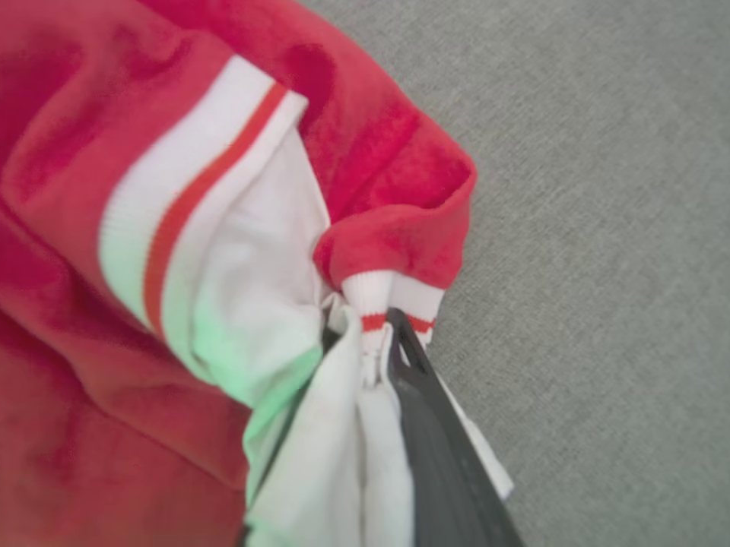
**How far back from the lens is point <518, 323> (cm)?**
12.1 cm.

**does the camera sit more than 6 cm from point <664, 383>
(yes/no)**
Yes.

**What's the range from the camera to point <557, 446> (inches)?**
4.7 in.

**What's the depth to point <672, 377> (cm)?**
12.6 cm.

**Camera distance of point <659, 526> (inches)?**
4.8 in.

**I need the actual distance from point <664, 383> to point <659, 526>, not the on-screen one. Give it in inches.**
1.9 in.

